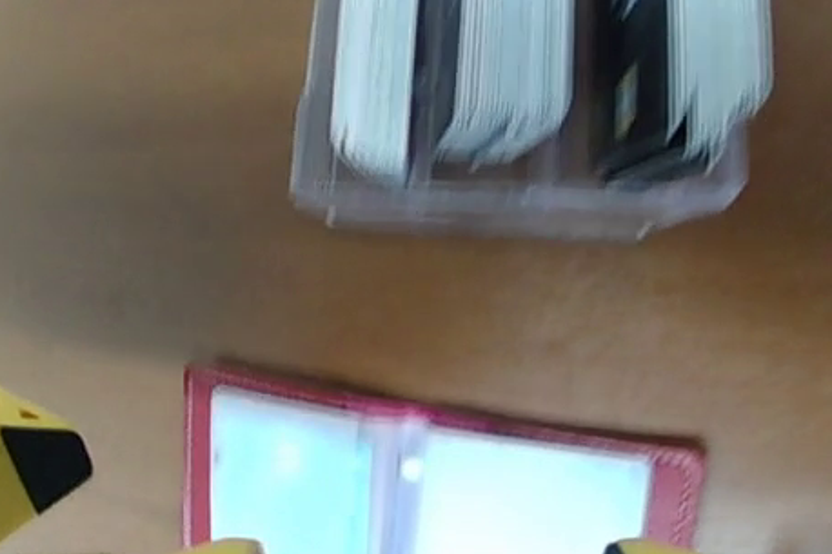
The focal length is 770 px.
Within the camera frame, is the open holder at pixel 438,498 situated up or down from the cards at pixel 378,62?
Down.

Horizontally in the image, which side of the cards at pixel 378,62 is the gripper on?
Right.

